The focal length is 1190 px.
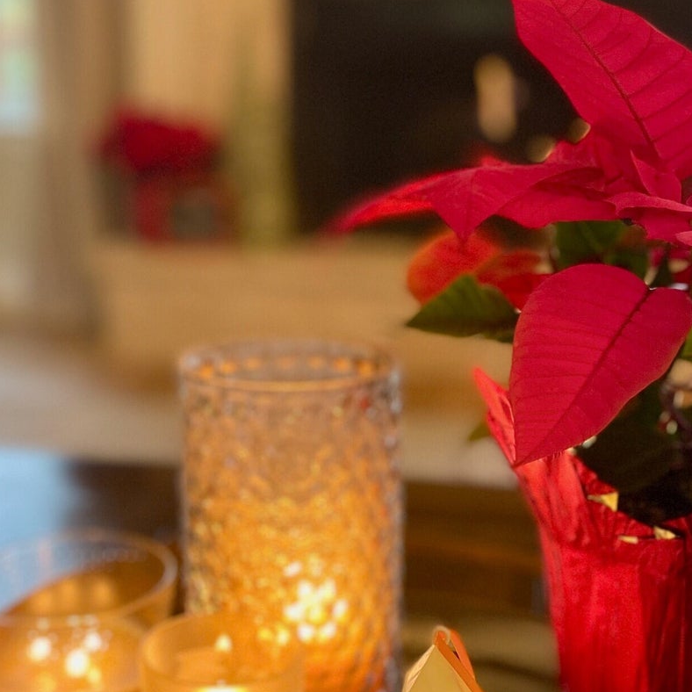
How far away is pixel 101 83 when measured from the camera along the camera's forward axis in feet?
10.9

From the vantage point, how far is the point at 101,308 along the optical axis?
351cm

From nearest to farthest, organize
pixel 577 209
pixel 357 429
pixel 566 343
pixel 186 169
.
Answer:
pixel 566 343 < pixel 577 209 < pixel 357 429 < pixel 186 169

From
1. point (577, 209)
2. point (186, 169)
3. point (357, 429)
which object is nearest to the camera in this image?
point (577, 209)

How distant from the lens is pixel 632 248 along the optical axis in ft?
1.90

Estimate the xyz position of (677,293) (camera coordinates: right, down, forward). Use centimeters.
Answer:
(13, -2, 46)

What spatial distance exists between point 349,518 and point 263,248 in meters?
2.42

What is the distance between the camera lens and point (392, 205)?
0.55 meters

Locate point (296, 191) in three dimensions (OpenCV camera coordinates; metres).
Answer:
(-0.14, -0.42, 3.27)

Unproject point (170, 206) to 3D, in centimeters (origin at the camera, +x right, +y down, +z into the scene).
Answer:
(-45, -35, 304)

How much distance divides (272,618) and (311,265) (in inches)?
90.6

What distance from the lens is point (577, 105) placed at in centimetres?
51

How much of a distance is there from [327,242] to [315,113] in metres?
0.59

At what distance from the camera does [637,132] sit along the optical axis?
515 mm

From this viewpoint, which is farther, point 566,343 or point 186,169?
point 186,169

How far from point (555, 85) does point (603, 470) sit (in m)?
2.77

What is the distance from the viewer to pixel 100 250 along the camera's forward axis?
3.07 m

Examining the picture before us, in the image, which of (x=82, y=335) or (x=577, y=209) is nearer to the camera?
(x=577, y=209)

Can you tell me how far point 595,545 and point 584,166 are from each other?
6.7 inches

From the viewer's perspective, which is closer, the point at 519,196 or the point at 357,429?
the point at 519,196

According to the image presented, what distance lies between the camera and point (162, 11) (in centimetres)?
311

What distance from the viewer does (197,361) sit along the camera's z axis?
0.73m

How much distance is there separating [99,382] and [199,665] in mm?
2497
